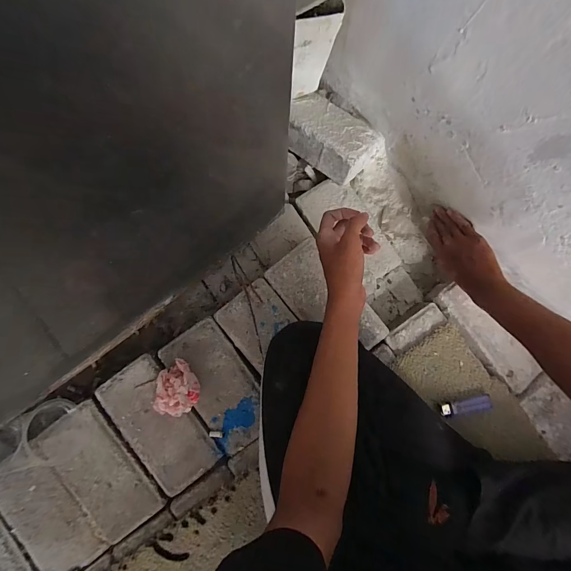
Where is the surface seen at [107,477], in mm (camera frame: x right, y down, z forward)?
(-279, 301, 511)

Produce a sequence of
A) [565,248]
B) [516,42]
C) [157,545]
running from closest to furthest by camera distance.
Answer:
[516,42] < [565,248] < [157,545]

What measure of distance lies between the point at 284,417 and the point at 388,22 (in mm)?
561

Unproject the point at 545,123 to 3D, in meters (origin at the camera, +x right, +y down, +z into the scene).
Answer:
(0.282, -0.176, 0.353)

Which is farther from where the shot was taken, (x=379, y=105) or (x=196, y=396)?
(x=379, y=105)

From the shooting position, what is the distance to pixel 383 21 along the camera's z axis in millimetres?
459

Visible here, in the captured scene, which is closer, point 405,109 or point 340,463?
point 340,463

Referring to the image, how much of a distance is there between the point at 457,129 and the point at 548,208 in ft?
0.517

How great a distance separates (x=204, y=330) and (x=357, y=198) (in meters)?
0.364

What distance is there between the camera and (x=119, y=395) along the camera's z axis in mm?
513

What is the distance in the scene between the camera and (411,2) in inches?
16.06

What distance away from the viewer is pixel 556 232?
41.5 centimetres

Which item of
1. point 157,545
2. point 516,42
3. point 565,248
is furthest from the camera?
point 157,545

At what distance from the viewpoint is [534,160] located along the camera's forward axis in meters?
0.385

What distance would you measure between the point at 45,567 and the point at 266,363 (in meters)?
0.491

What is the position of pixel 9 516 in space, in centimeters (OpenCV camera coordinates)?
(-43.6, 36.5, 51.4)

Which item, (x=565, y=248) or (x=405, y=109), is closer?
(x=565, y=248)

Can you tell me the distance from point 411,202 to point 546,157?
0.260 meters

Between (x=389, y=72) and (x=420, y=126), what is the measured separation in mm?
94

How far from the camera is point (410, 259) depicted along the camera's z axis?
2.020 ft

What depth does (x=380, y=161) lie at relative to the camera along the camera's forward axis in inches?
24.58

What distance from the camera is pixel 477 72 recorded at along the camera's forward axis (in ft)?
1.262

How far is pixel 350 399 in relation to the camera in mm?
387
